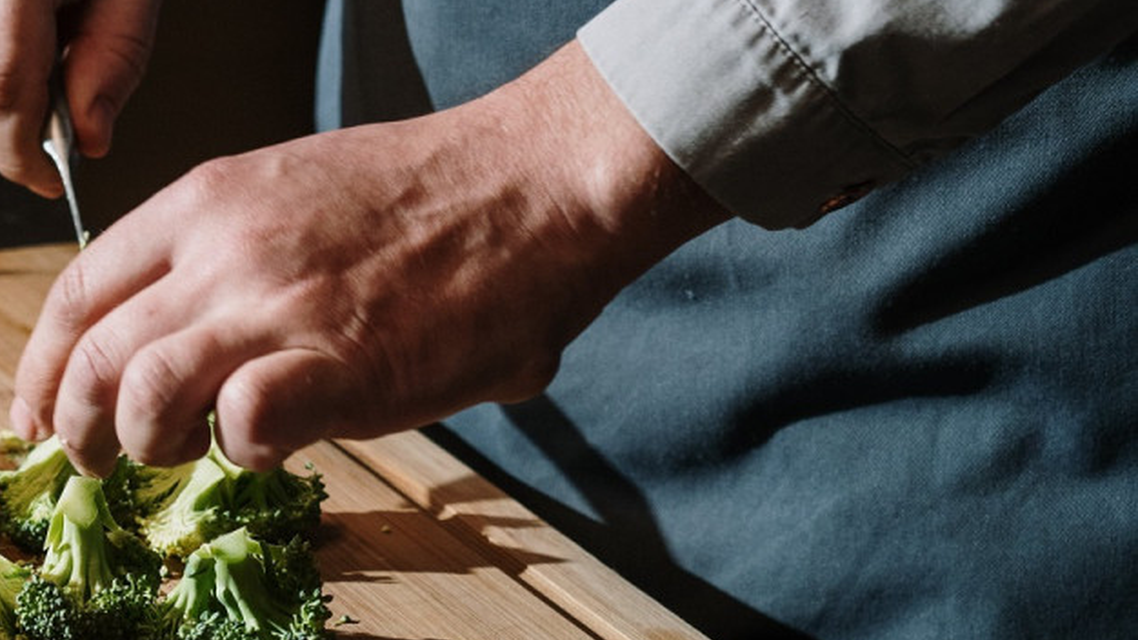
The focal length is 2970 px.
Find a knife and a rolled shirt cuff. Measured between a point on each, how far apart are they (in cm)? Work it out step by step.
Knife: pixel (62, 146), depth ≈ 88.1 cm
Rolled shirt cuff: pixel (733, 99), depth ≈ 68.6 cm
Gap in the image plane ≈ 17.2 cm
Depth gap = 88.1 − 68.6 = 19.5 cm
Total distance = √(gap in the image plane² + depth gap²) = √(17.2² + 19.5²) = 26.0 cm
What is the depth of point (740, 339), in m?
0.89
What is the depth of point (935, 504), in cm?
86.4
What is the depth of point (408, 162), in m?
0.71
